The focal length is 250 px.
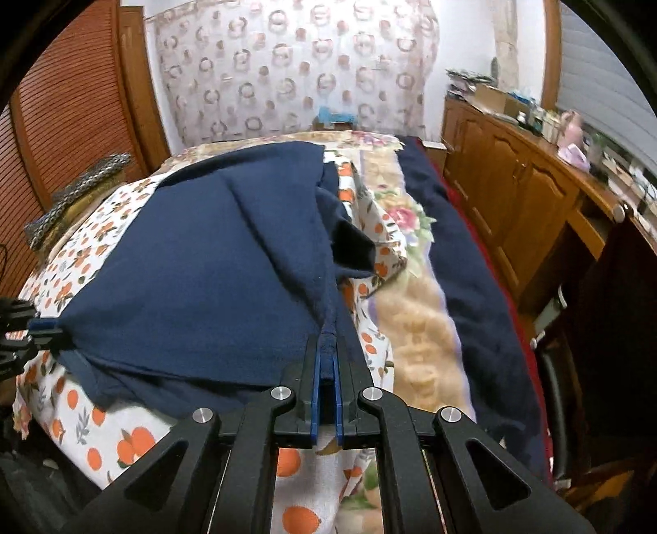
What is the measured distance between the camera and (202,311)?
146 millimetres

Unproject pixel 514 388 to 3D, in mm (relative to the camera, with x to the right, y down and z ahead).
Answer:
(327, 190, 321)

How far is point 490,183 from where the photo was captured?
3.576 ft

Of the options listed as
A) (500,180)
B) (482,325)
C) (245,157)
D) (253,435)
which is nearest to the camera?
(253,435)

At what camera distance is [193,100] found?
4.722 feet

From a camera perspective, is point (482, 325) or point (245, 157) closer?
point (245, 157)

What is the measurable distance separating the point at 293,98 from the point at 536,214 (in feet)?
5.613

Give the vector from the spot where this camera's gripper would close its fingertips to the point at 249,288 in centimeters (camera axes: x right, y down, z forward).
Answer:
(-4.9, -3.1, 2.4)

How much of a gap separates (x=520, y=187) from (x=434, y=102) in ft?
3.608

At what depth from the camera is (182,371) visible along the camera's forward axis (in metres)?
0.125

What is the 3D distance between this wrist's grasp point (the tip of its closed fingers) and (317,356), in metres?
0.034

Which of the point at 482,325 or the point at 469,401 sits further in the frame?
the point at 482,325

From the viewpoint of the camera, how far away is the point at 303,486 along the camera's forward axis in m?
0.100

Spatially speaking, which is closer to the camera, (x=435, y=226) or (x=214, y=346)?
(x=214, y=346)

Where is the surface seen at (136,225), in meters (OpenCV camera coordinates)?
(-0.226, -0.064, 0.234)

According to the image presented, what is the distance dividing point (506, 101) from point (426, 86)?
28.83 inches

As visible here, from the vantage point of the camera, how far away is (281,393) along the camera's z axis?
0.074 metres

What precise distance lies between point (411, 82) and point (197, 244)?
1.911 meters

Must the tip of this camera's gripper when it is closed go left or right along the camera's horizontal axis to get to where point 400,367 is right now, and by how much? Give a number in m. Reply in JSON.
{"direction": "right", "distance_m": 0.116}

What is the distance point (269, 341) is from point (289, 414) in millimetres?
68

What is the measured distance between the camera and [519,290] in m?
0.903

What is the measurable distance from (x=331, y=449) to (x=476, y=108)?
1695 mm

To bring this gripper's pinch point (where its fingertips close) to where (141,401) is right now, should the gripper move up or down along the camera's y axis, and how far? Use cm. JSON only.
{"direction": "down", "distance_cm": 4.8}

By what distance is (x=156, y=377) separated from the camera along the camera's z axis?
0.125 m

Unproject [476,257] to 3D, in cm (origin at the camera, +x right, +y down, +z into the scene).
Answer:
(35.8, -5.2, 53.2)

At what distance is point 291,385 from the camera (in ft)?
0.264

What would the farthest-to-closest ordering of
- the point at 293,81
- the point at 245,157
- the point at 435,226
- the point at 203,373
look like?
the point at 293,81 → the point at 435,226 → the point at 245,157 → the point at 203,373
